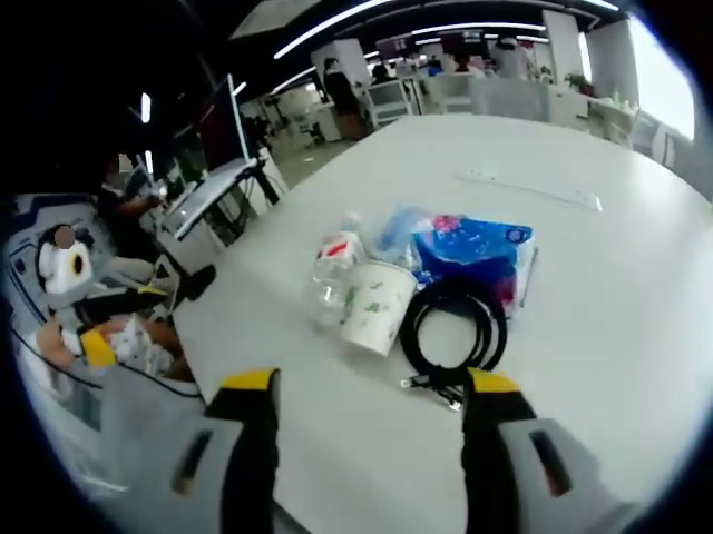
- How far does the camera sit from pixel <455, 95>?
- 1764 mm.
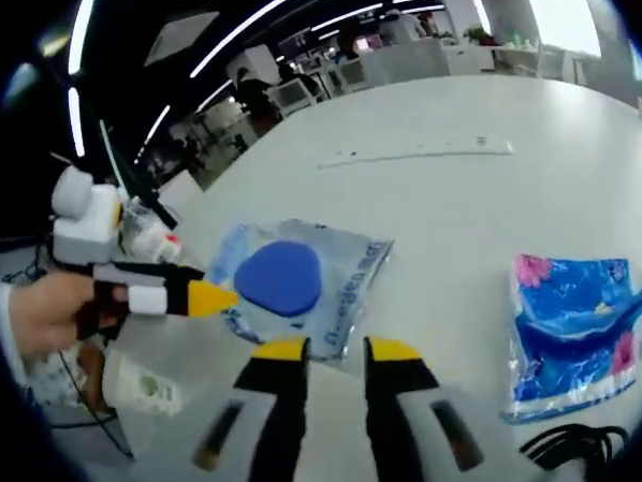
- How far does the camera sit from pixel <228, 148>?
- 4492 mm.
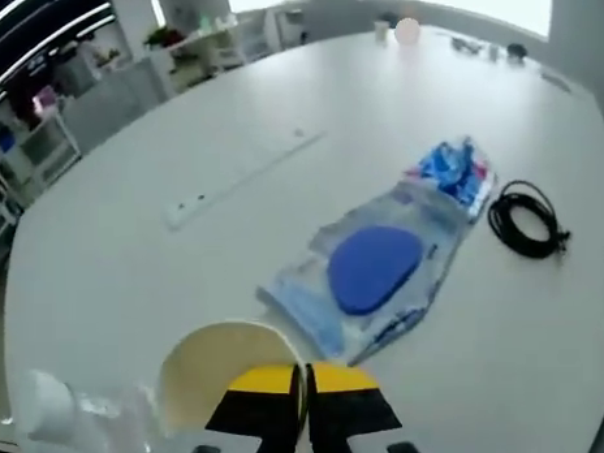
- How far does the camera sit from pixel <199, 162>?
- 458 mm.
